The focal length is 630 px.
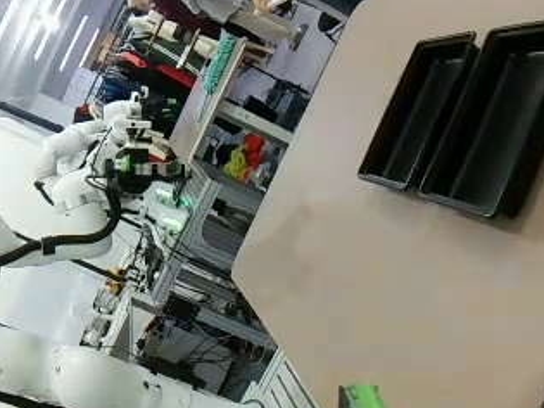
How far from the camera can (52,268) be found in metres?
2.687

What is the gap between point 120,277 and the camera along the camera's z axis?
2872 mm

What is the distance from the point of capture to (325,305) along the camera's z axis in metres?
0.761

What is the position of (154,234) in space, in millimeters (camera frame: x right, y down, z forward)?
(-511, 130, 2695)

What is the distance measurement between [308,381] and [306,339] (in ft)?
0.228

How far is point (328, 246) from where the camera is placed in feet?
2.723

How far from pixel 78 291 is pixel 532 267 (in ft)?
8.274

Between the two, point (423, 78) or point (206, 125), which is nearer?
point (423, 78)

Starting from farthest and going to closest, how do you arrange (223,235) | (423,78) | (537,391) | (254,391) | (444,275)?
(223,235) → (254,391) → (423,78) → (444,275) → (537,391)

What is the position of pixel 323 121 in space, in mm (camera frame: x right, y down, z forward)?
(90, -141, 1067)

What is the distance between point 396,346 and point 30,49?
5.512m

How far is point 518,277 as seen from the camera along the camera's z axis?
463 mm

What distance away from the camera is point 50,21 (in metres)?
5.555

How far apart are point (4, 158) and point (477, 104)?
379.1cm

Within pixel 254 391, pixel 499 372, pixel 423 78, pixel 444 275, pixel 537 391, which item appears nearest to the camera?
pixel 537 391

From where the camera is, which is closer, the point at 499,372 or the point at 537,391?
the point at 537,391

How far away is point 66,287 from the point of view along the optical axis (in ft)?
8.834

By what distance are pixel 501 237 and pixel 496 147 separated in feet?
0.327

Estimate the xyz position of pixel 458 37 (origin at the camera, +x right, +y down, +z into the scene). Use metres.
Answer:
(0.212, -0.187, 0.669)

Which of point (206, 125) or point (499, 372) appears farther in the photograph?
point (206, 125)

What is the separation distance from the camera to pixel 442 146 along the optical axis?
0.603 m

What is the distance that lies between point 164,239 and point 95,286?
415 millimetres

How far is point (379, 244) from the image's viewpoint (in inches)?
27.76
